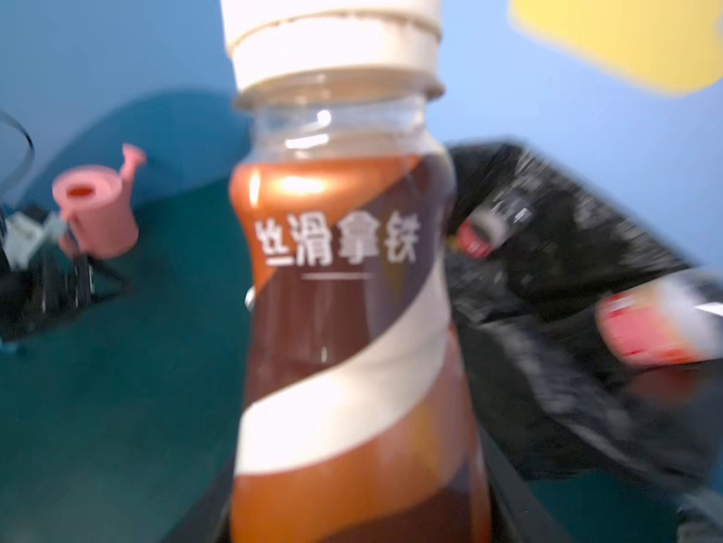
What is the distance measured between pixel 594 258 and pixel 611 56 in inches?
9.23

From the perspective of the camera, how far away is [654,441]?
0.197 meters

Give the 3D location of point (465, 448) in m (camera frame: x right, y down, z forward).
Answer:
(0.022, 0.036, 0.069)

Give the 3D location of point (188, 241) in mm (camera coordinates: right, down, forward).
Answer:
(-364, -60, 622)

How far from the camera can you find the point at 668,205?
0.403 m

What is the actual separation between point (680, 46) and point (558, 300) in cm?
30.3

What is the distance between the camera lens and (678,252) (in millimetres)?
342

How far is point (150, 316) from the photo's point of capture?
51.5 centimetres

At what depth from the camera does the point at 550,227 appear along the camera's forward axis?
1.400 feet

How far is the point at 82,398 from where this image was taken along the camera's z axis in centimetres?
42.6

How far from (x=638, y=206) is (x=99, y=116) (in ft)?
2.927

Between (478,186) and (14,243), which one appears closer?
(14,243)

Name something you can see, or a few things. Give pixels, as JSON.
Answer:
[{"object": "brown bottle", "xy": [349, 306]}]

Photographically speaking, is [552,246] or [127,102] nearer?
[552,246]

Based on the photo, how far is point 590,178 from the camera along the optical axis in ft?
1.451

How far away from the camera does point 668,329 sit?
263 mm

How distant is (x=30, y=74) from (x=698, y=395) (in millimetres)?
853

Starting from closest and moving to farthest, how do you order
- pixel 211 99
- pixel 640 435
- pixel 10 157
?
1. pixel 640 435
2. pixel 10 157
3. pixel 211 99
